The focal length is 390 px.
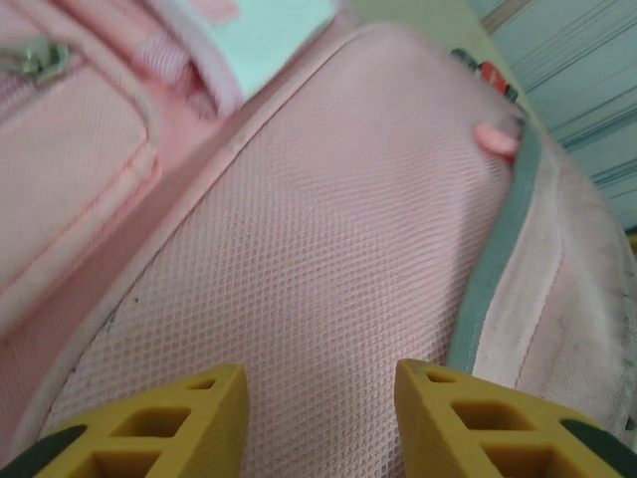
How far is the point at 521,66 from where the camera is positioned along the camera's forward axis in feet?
1.93

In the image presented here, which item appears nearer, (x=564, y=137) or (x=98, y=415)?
(x=98, y=415)

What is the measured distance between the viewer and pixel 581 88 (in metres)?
0.56

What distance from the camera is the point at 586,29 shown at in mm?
521

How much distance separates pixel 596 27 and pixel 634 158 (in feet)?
0.64

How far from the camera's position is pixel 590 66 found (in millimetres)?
537

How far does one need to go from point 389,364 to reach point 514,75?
2.078 feet

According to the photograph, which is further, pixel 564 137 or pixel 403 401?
pixel 564 137

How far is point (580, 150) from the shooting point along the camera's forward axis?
0.60 m

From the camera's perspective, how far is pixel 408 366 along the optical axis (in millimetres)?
85

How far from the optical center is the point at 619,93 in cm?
53.3

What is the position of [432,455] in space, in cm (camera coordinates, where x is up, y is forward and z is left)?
(-3.8, 6.6, -2.0)

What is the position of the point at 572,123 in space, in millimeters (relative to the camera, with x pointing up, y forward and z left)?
(172, 586, -394)

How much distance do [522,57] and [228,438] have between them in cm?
67.9

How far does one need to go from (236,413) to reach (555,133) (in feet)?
2.26

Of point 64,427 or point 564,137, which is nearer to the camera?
point 64,427

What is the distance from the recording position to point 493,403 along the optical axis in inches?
2.80

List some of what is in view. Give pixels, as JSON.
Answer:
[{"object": "grey zip band", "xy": [498, 259]}]
